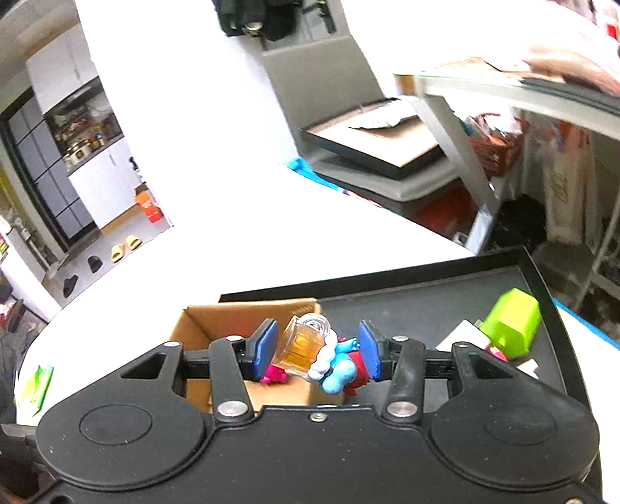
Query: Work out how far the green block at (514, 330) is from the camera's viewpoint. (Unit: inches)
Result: 7.8
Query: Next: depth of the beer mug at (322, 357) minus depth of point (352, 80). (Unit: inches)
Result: -26.6
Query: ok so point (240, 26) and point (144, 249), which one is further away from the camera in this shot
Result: point (240, 26)
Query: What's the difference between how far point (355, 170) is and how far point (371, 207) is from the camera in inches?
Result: 7.2
